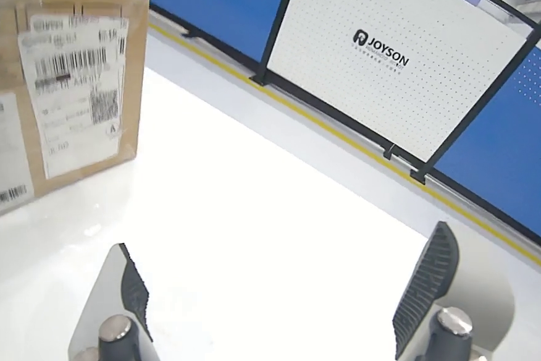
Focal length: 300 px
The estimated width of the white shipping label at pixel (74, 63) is 73 millimeters.
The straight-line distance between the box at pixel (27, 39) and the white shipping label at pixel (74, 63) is 37 millimeters.
